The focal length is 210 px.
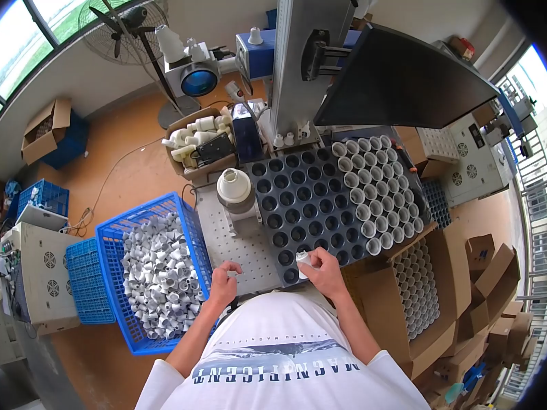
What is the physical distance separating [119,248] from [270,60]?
58.95 inches

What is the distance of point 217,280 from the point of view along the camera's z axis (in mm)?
425

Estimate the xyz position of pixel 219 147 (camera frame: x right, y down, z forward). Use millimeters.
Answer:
(-154, -170, 586)

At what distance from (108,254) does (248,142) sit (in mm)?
1147

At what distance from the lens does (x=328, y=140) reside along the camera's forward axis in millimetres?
713

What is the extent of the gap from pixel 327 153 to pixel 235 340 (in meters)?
0.590

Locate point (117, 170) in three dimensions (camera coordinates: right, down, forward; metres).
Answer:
(-1.400, -0.337, 1.495)

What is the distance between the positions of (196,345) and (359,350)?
352 mm

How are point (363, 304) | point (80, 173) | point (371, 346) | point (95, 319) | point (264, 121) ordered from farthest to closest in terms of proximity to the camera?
point (80, 173), point (95, 319), point (363, 304), point (264, 121), point (371, 346)

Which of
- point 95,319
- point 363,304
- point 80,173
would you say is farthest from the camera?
point 80,173

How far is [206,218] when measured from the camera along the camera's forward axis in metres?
0.634

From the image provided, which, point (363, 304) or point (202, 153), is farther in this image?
point (363, 304)

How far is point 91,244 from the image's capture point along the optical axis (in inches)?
39.62

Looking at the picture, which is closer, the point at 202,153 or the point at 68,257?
the point at 202,153

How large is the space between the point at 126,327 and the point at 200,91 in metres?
1.281

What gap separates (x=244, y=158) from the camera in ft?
3.044

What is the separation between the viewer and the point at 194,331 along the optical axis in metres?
0.373

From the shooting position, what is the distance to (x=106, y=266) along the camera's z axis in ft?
3.014

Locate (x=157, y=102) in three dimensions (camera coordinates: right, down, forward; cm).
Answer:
(-104.6, -97.0, 155.9)

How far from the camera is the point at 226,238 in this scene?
62.3 cm

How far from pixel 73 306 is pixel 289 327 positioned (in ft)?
5.483

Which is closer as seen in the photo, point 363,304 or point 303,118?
point 303,118

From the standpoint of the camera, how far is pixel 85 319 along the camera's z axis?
0.854m
